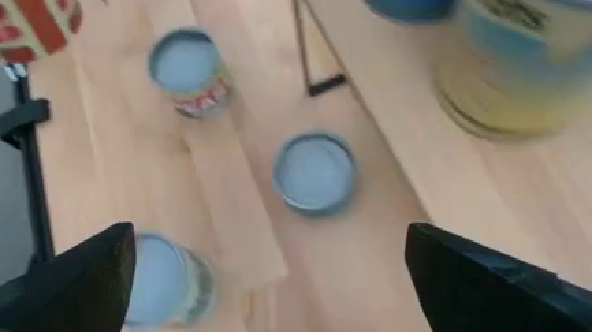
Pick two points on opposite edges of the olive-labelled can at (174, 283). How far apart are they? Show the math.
Real size ≈ 5.2 cm
Edges: (169, 326), (180, 246)
Size in the image = √((180 - 169)² + (326 - 246)²) = 81 px
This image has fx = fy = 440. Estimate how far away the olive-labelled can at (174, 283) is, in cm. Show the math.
Depth = focal length × real size / size in the image = 440 × 5.2 / 81 = 28.2 cm
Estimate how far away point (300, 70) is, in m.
0.411
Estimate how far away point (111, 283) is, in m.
0.089
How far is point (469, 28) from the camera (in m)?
0.167
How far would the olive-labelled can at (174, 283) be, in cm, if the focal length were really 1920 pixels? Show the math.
Depth = focal length × real size / size in the image = 1920 × 5.2 / 81 = 123.3 cm
